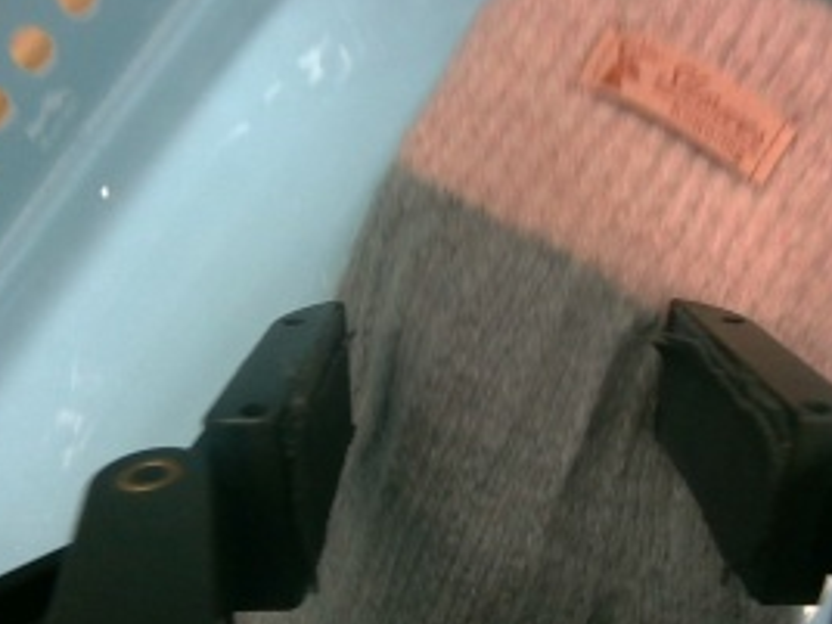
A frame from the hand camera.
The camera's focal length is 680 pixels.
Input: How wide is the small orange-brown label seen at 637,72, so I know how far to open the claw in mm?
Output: 12 millimetres wide.
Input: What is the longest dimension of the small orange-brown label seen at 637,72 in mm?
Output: close to 38 millimetres
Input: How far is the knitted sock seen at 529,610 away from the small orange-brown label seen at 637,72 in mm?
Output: approx 95 millimetres
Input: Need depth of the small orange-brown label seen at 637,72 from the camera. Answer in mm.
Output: Approximately 119 millimetres.
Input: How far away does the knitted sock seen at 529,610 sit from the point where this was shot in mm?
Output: It's roughly 110 millimetres from the lens.
